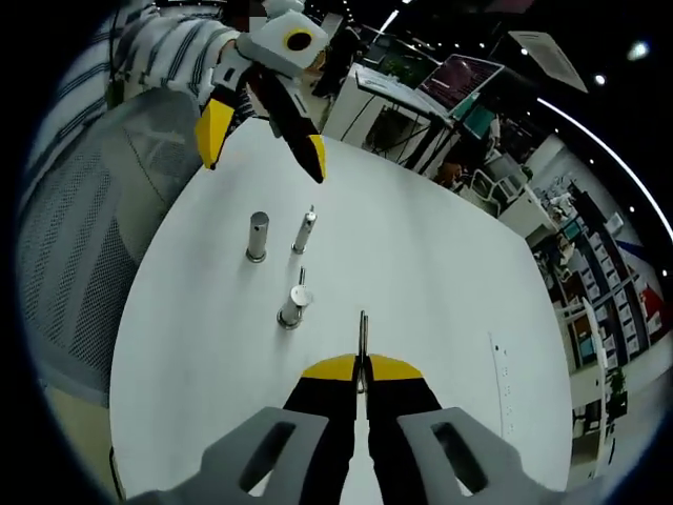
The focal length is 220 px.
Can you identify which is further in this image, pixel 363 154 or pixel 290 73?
pixel 363 154

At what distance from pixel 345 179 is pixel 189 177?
0.293 metres

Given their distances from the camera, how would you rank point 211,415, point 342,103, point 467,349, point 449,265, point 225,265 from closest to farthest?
point 211,415 < point 225,265 < point 467,349 < point 449,265 < point 342,103

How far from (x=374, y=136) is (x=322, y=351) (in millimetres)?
2531

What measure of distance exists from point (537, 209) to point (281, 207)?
136.16 inches

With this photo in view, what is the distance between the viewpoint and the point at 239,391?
16.5cm

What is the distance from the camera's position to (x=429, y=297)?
337 mm

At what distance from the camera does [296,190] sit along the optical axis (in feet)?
1.132

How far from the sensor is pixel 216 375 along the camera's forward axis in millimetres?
164

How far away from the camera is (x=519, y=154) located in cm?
377.7

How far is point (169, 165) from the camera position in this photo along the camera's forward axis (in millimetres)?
239

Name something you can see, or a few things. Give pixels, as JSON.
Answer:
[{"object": "cotter pin", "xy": [363, 330]}]

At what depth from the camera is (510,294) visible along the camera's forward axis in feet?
1.544

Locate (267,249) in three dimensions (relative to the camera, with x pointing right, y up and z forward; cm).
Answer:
(-10.3, 0.9, 26.7)

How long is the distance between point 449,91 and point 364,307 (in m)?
0.637

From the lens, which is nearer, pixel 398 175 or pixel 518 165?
pixel 398 175

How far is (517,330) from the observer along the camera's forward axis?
40.4cm

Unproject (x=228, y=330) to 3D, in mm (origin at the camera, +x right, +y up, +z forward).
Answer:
(-123, -75, 195)
